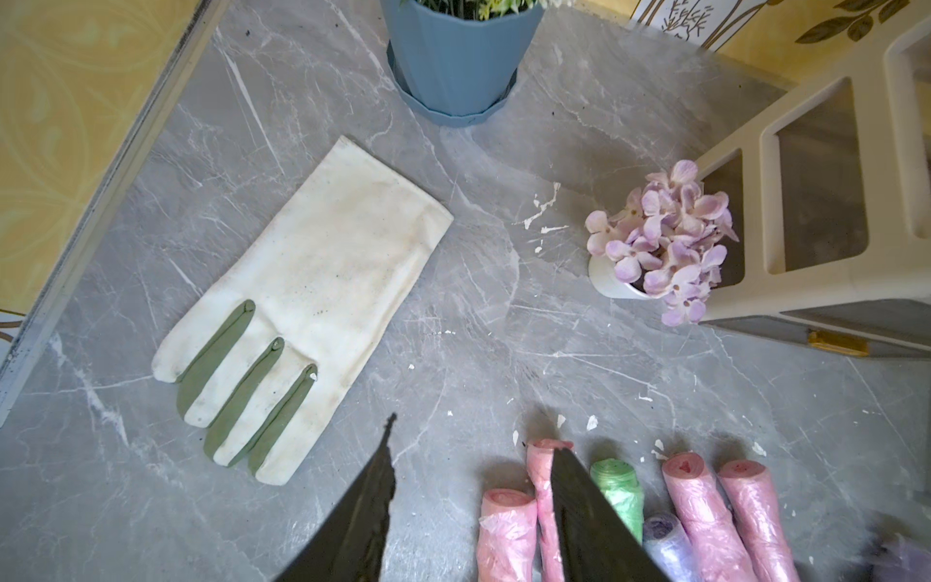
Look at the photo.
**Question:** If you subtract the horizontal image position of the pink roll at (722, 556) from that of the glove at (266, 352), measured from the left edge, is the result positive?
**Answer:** No

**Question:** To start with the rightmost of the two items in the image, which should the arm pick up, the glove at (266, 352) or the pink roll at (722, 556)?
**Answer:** The pink roll

